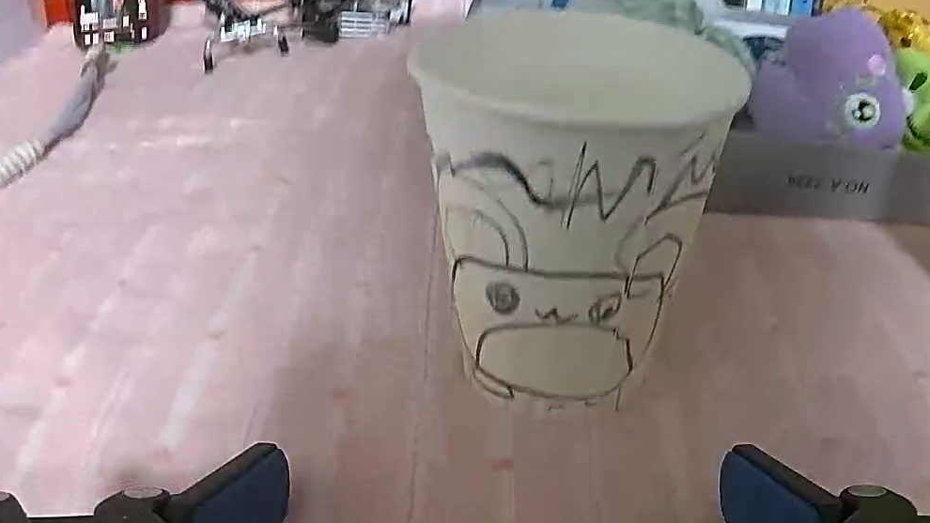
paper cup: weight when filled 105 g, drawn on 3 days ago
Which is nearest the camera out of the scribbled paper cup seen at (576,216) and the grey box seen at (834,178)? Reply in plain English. The scribbled paper cup, by the look of it.
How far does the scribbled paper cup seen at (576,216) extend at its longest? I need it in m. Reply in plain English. 0.096 m end to end.
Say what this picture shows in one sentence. A paper cup with a face and zigzag lines drawn on it stands on a pinkish surface in front of a gripper, with plush toys and other items behind it.
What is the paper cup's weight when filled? 105 g
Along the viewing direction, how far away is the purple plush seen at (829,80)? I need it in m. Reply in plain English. The purple plush seen at (829,80) sits about 0.266 m away.
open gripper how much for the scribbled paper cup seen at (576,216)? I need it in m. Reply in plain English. Approximately 0.062 m.
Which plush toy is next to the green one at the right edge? The purple plush toy
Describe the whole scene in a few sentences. A pale paper cup with dark hand-drawn lines and a cartoon face stands on a pinkish surface, with two dark gripper fingers at the bottom edge of the view. Behind it on the right, a purple plush toy and a green one sit at a grey box with upside-down printing. On the left are a grey cable and some dark objects that are partly out of view.
